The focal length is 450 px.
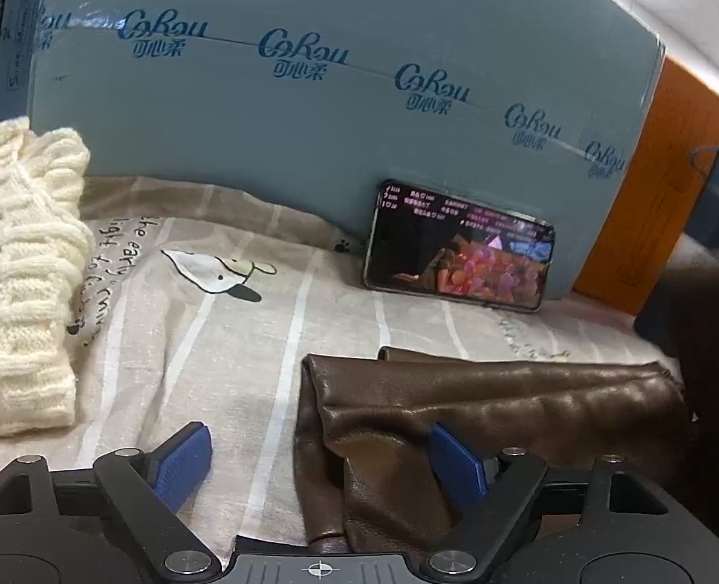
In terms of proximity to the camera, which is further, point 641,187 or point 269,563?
point 641,187

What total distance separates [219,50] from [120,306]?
16.0 centimetres

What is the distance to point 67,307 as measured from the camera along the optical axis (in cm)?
13.8

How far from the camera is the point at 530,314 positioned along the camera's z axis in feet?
1.122

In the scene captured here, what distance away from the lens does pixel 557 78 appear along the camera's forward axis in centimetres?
28.9

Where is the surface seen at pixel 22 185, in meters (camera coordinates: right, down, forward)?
(-0.139, -0.048, 0.147)

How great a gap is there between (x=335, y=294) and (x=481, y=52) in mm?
191

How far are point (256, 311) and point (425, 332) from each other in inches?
3.96

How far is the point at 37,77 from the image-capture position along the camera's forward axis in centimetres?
20.2

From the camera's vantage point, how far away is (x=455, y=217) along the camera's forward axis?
1.030 feet

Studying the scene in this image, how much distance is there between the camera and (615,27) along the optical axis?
0.274 metres

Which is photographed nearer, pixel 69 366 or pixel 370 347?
pixel 69 366

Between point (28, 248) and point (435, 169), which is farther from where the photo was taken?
point (435, 169)

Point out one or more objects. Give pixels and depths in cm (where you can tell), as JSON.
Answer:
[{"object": "bed sheet", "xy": [224, 364], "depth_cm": 18.2}, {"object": "brown leather garment", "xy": [490, 406]}]

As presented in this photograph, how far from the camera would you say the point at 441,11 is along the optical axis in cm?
24.8

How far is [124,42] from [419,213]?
221 mm

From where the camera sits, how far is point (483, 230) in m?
0.324

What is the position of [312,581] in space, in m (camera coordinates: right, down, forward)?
(-0.006, 0.041, 0.054)
